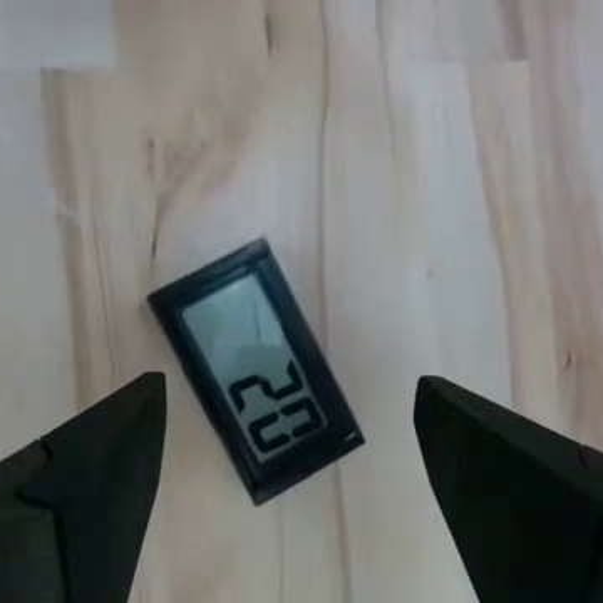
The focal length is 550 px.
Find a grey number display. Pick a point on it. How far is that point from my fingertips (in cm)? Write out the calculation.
Where the fingertips would meet: at (295, 397), depth: about 10.9 cm
Grey number display: at (253, 372), depth: about 14.6 cm
Ahead = object depth - fingertip depth = 14.6 - 10.9 = 3.7 cm
Right of the fingertips: about -0.8 cm
Down from the fingertips: about 0.0 cm
Straight-line distance = sqrt(ahead^2 + right^2 + down^2) = sqrt(3.7^2 + (-0.8)^2 + 0.0^2) = 3.8 cm
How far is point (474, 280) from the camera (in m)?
0.178
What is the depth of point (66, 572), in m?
0.061
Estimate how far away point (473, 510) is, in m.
0.084
